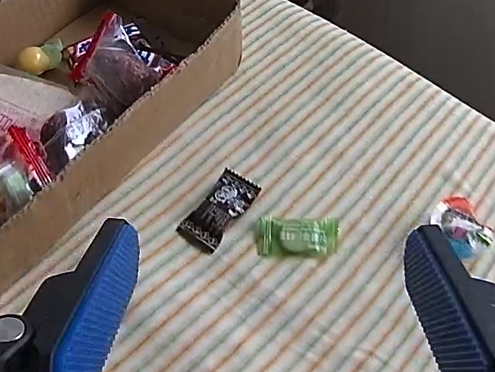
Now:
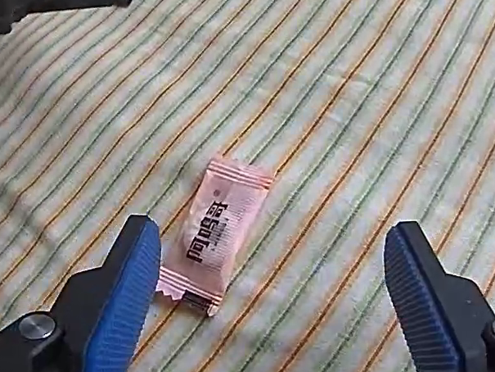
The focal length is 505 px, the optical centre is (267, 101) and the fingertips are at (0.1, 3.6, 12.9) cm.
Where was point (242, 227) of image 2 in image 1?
out of view
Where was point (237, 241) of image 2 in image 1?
out of view
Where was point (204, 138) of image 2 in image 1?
out of view
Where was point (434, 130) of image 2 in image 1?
out of view
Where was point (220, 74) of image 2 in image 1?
[282, 336]
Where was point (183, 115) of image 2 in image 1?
[256, 365]
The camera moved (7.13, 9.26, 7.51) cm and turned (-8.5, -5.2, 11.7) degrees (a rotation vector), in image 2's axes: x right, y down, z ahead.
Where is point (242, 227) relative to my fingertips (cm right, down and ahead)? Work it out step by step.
Same point in image 1: out of view, so can't triangulate
Estimated depth ≈ 14.8 cm
Right of the camera = (x - centre x) * depth / focal length = (242 - 267) * 14.8 / 505 = -0.7 cm
Down from the camera = (y - centre y) * depth / focal length = (227 - 101) * 14.8 / 505 = 3.7 cm
From the fingertips = (right, down, depth) - fingertips = (-0.7, 3.7, 14.8) - (0.1, 3.6, 12.9) = (-0.8, 0.1, 1.9) cm
Between the fingers? no
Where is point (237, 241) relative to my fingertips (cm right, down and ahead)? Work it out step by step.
Same point in image 1: out of view, so can't triangulate
Estimated depth ≈ 14.6 cm
Right of the camera ≈ -0.9 cm
Down from the camera ≈ 4.2 cm
From the fingertips = (right, down, depth) - fingertips = (-0.9, 4.2, 14.6) - (0.1, 3.6, 12.9) = (-1.0, 0.6, 1.7) cm
Between the fingers? maybe
